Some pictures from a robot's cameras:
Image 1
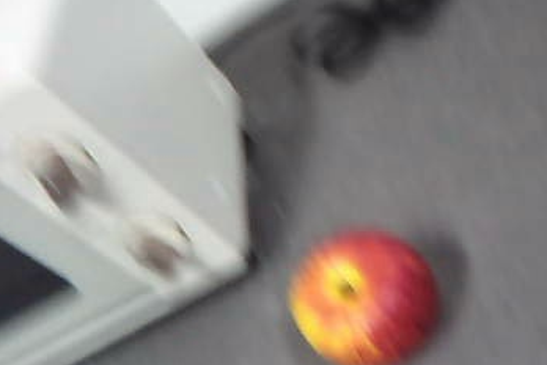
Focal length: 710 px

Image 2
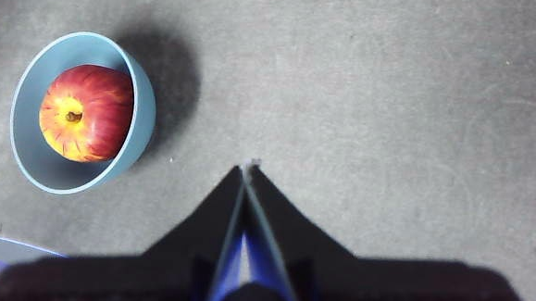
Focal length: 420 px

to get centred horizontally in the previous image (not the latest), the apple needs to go left.
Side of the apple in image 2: left.
